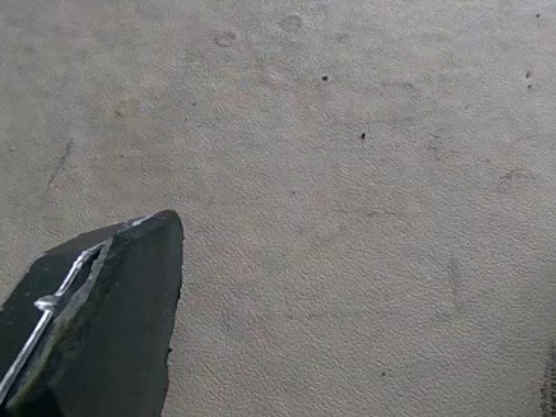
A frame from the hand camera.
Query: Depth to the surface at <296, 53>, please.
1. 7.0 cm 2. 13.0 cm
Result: 2
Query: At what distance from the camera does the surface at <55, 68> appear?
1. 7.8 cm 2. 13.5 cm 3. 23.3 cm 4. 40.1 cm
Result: 2
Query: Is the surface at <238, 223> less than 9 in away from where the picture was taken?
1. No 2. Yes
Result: 2
